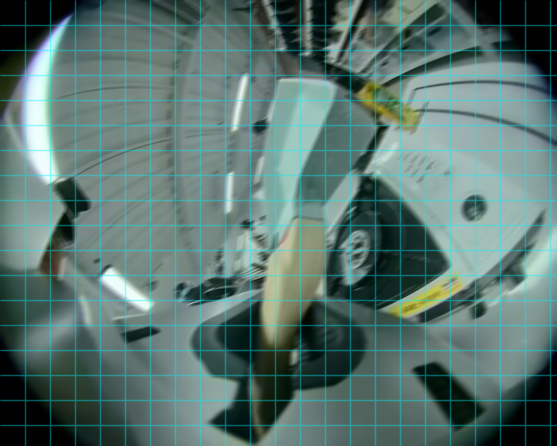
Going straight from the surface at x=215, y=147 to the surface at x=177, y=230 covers 213 cm.
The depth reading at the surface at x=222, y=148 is 303 cm.
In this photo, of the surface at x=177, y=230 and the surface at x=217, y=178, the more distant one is the surface at x=217, y=178.
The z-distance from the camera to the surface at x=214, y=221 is 405 cm.
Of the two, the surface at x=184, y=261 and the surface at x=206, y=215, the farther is the surface at x=206, y=215.
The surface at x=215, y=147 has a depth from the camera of 275 cm.
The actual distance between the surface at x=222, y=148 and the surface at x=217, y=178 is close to 82 cm.
